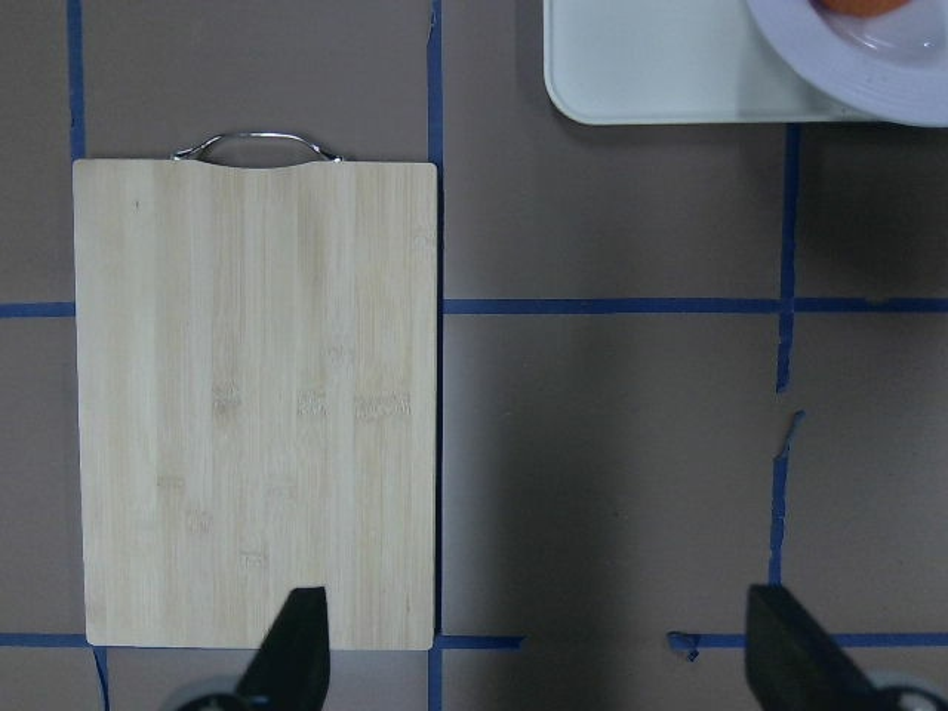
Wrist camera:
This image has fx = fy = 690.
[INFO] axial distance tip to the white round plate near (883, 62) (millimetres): 289
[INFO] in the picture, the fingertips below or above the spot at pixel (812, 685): above
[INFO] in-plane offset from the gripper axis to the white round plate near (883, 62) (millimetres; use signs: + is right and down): 241, -213
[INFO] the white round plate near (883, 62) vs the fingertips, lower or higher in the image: higher
